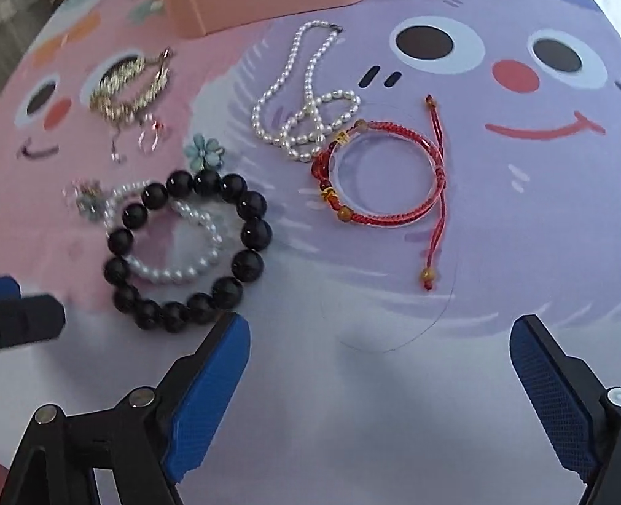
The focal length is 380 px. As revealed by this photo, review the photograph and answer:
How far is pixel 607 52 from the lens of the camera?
19.7 centimetres

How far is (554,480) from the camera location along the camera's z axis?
0.122 metres

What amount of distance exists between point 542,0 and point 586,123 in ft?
0.489

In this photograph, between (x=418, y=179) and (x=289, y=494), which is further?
(x=418, y=179)

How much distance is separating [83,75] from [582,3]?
1.547 ft

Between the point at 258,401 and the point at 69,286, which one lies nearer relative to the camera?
the point at 258,401

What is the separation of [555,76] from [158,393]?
276 mm

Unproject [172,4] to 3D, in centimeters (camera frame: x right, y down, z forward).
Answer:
(-11.6, -18.3, 23.1)

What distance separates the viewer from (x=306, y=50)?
9.19 inches

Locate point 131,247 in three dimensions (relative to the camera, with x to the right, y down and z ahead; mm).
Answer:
(-98, -1, 188)

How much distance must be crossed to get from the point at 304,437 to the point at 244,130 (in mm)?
168

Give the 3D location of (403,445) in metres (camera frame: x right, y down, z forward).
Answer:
(0.036, 0.084, 0.144)

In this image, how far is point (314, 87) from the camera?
0.716ft

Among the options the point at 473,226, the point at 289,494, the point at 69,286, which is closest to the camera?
the point at 289,494

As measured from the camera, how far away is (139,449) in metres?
0.062

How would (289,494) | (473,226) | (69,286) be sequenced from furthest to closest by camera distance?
1. (69,286)
2. (473,226)
3. (289,494)

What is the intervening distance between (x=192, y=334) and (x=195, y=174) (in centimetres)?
9.0

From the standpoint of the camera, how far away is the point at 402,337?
0.160m

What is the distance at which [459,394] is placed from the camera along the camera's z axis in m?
0.146

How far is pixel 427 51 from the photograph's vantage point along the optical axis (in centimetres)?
21.7

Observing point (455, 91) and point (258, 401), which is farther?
point (455, 91)

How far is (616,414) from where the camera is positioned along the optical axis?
0.178 feet

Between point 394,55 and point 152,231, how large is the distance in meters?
0.186
